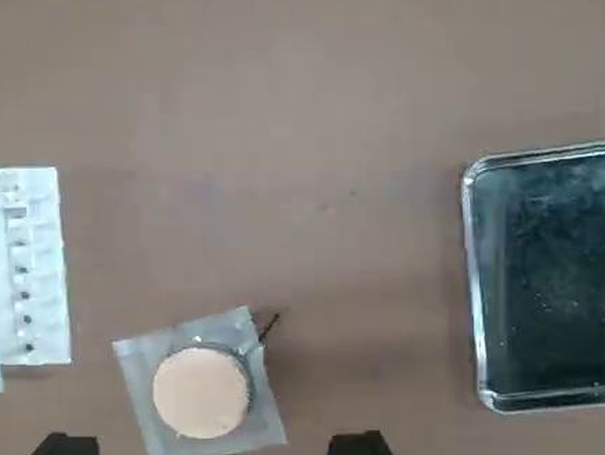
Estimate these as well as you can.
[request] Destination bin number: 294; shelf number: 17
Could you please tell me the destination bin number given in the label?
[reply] 294
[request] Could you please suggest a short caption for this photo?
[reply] Assorted items on a brown surface
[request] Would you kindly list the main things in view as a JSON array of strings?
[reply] ["white plastic strip with small dark spots", "round beige disc", "translucent square sheet", "dark tray with a shiny rim", "black gripper tips"]
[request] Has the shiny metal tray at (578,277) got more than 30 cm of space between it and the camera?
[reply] Yes.
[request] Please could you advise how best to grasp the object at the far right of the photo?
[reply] Hold it gently by its edge
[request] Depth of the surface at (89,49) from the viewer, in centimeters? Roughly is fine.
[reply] Around 56 cm.
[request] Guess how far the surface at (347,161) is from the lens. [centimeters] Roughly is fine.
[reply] Around 57 cm.
